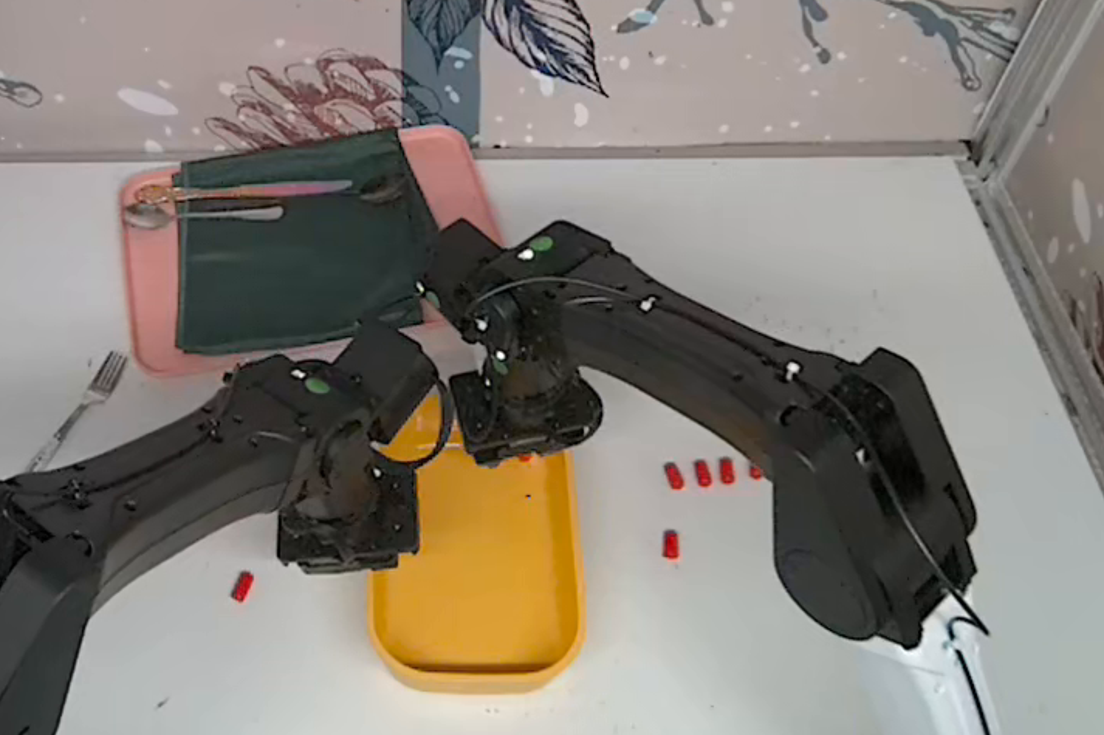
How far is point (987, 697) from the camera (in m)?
0.615
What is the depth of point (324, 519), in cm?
75.1
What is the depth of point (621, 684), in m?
0.874
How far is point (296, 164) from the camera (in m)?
1.224
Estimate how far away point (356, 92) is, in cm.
123.0
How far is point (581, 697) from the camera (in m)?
0.865
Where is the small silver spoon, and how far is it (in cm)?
(143, 212), 116.6 cm
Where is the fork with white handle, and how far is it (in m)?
(104, 381), 1.052 m
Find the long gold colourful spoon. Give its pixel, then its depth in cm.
(154, 188), 120.7 cm
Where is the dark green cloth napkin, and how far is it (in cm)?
(234, 276), 112.2 cm
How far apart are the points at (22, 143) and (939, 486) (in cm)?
101.0
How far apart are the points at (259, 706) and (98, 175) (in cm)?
60.4
